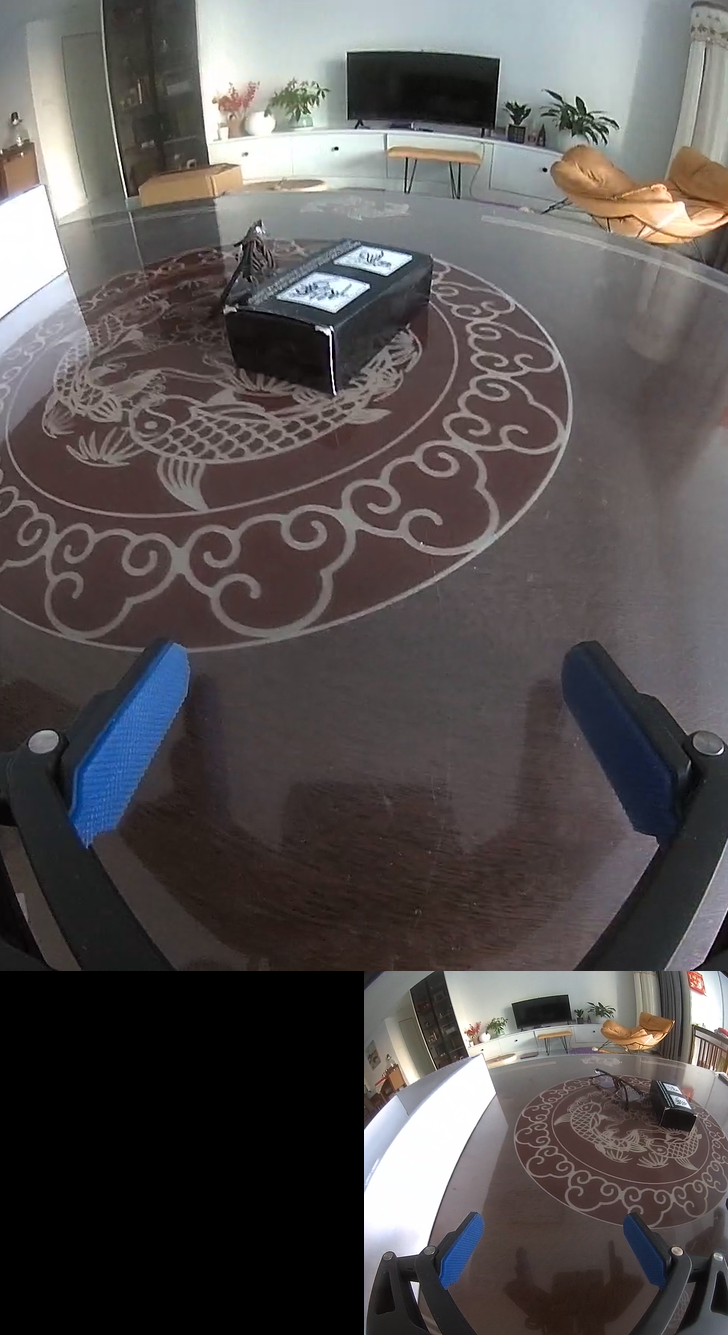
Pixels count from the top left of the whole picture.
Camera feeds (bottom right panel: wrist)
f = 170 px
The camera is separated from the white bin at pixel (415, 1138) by 15.5 centimetres.
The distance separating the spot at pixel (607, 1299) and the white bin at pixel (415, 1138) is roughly 24.8 centimetres.
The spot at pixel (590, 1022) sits 207.9 centimetres from the camera.
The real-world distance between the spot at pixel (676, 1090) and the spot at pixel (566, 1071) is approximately 26.1 centimetres.
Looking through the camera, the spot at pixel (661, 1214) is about 13.6 centimetres away.
